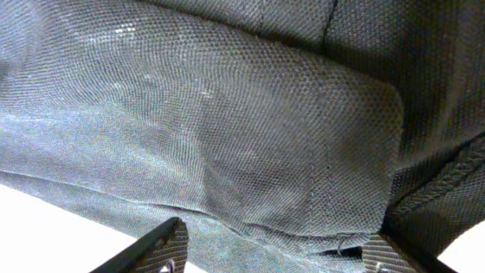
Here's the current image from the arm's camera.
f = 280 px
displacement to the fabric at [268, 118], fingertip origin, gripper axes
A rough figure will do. Left by 0 cm; up by 4 cm; back by 1 cm.
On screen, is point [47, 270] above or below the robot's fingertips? Below.
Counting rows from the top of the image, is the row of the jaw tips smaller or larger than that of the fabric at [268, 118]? Larger.
